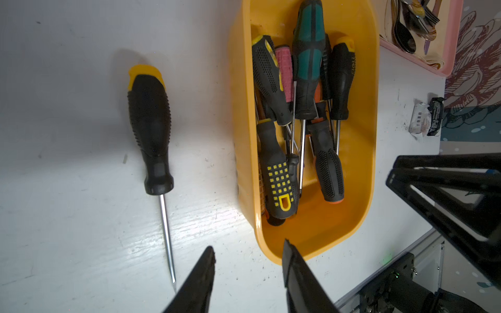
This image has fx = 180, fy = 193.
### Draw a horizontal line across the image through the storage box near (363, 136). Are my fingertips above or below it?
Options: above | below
below

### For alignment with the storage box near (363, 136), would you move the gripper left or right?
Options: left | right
right

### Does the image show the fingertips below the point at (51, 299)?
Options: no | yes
no

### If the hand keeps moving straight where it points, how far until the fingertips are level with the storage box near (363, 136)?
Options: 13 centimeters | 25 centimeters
13 centimeters

